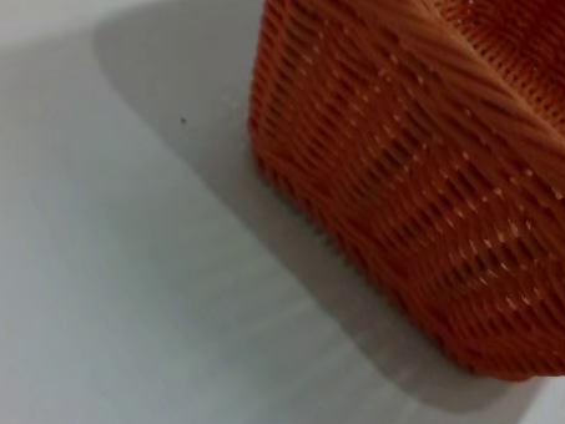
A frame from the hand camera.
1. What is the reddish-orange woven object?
A basket
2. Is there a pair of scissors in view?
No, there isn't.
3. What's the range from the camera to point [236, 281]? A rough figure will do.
Approximately 25 cm
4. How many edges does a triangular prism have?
Nine edges
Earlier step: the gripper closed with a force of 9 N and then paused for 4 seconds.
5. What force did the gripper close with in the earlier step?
9 N
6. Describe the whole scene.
A reddish-orange woven basket sits on a plain, pale surface, partly cut off by the right side of the view. It casts a soft grey shadow around its base, and there is a tiny dark speck on the surface nearby.
